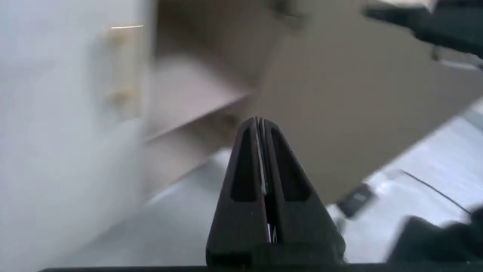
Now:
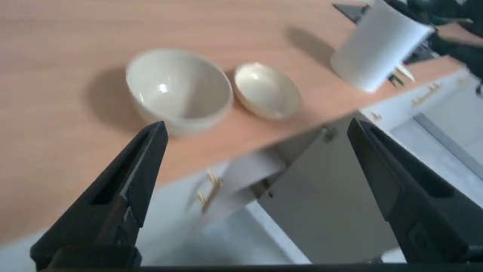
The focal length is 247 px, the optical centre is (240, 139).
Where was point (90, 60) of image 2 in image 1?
out of view
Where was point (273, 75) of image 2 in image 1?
out of view
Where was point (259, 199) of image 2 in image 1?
[228, 144]
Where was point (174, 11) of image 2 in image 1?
out of view
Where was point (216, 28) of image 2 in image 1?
out of view
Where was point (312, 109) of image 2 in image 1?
out of view
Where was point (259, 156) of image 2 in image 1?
[217, 82]
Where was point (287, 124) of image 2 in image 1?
out of view
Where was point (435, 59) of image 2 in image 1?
out of view
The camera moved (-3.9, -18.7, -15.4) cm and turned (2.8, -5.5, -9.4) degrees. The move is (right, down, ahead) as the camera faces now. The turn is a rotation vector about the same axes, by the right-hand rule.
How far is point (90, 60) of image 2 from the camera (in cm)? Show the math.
Match in image 1: out of view, so can't triangulate
Depth by eye ~ 37.1 cm
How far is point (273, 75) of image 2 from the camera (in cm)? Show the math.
Match in image 1: out of view, so can't triangulate
Depth by eye ~ 51.5 cm
